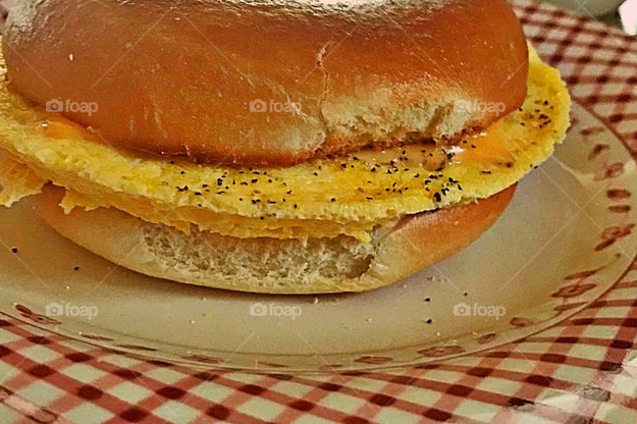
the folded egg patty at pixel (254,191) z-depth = 26.6 centimetres
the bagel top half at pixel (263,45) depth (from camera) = 27.1 centimetres
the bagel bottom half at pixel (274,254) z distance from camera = 27.8 centimetres
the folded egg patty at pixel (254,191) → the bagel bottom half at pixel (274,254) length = 1.8 centimetres
